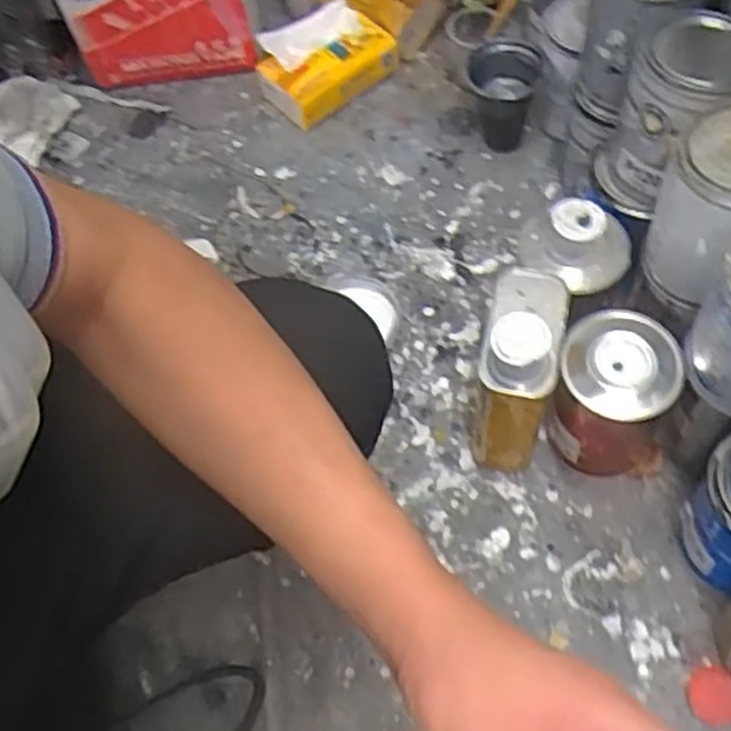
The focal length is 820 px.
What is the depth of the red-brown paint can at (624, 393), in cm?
73.7
